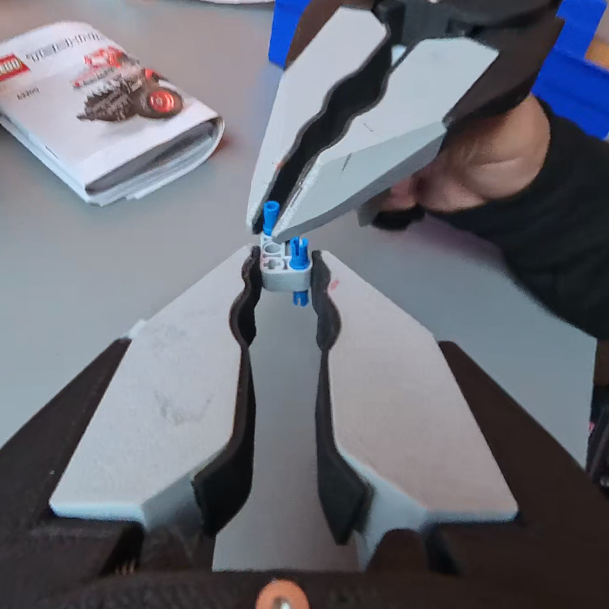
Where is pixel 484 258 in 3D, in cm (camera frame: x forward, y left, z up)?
(32.8, -12.7, 3.3)

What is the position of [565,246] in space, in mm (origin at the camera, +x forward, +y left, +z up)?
(275, -154, 35)

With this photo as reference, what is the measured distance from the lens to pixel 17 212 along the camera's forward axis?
23.6 centimetres

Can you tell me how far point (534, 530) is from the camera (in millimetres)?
63

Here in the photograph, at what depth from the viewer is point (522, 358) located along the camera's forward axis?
28.2 cm

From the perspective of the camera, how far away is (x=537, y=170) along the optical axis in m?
0.227

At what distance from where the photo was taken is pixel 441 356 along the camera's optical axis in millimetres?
92

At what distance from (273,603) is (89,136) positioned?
0.271 meters

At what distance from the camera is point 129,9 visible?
0.393 m

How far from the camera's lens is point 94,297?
221mm

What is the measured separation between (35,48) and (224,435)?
319mm

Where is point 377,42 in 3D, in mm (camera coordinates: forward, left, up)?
(162, -26, 94)

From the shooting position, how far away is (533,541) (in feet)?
0.204

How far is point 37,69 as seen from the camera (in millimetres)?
273

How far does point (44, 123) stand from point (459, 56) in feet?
0.745
